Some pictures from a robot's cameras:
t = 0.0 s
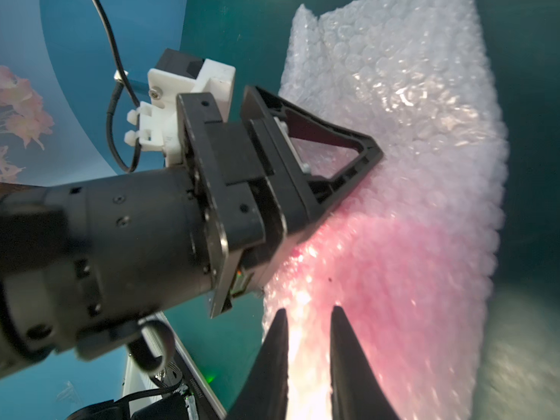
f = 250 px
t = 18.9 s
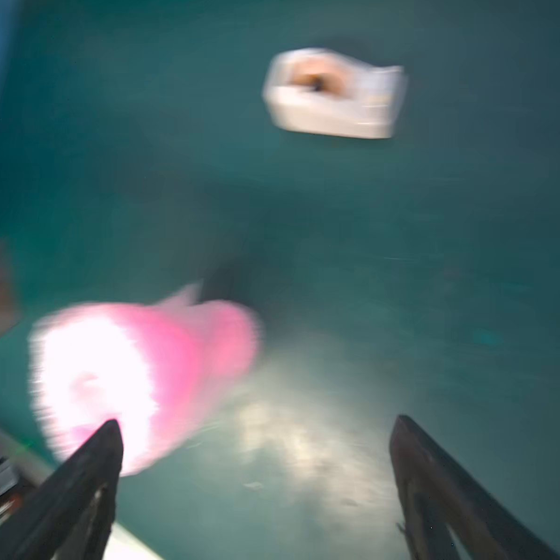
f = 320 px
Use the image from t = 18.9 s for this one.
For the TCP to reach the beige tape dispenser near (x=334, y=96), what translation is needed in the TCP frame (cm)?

Right 8.1 centimeters, up 9.1 centimeters, forward 27.6 centimeters.

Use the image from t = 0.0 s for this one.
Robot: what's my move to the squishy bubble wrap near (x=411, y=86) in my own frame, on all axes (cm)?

Right 6.0 centimeters, up 7.1 centimeters, forward 8.8 centimeters.

